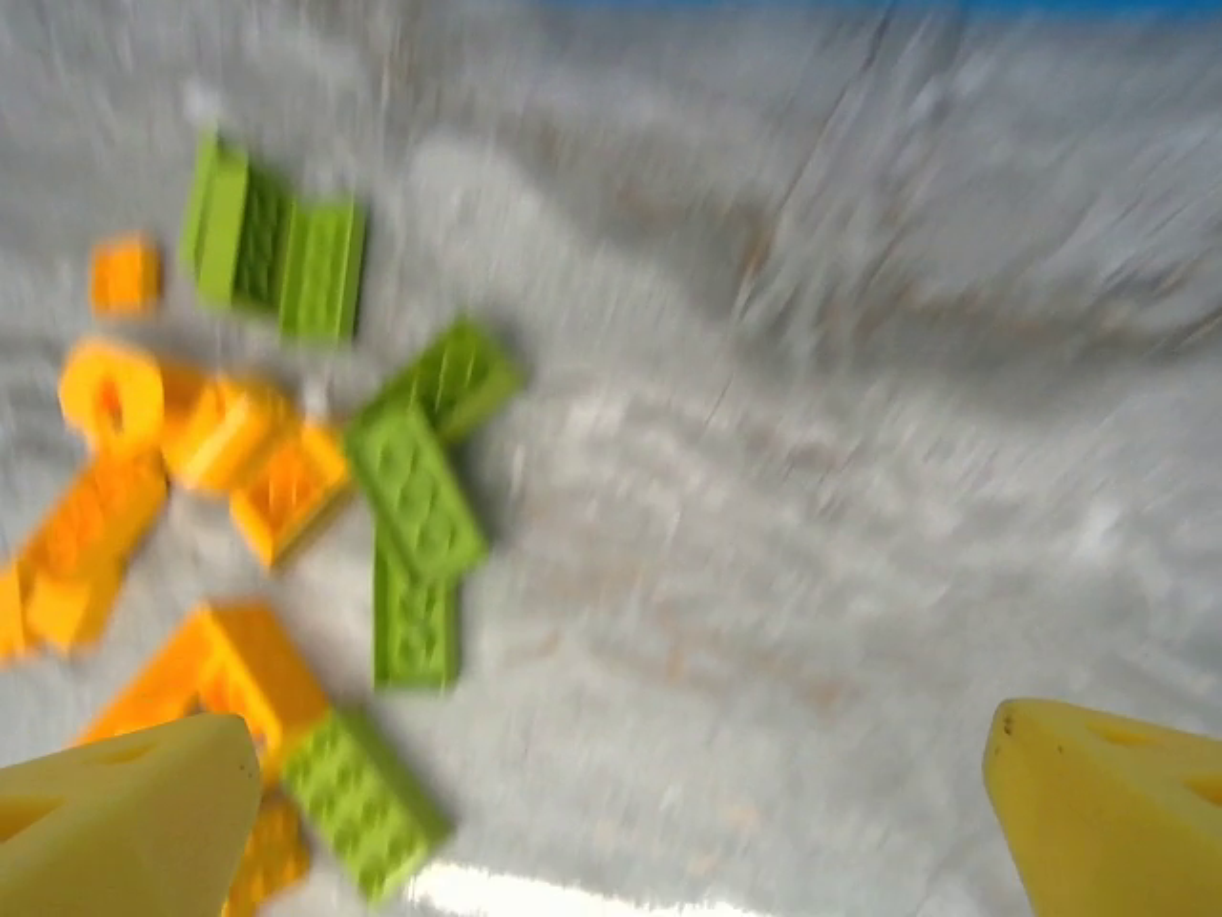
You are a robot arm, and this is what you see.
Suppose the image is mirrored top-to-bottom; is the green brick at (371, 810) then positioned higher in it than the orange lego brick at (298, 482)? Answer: yes
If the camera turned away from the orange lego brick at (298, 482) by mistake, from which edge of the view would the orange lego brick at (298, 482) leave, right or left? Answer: left
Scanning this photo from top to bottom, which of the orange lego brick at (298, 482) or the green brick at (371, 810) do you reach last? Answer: the green brick
